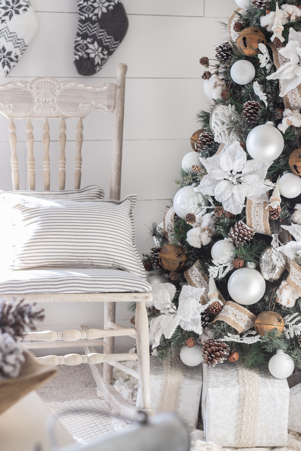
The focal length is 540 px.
width check, the pinecone seen at [215, 352] vs 0.5ft: is it wider
(Y/N) Answer: N.
The white glass ornament seen at [246, 286]: how wide? Answer: 0.3ft wide.
Would you say the gold jingle bell seen at [250, 41] is wider than 0.4ft? (Y/N) Answer: N.
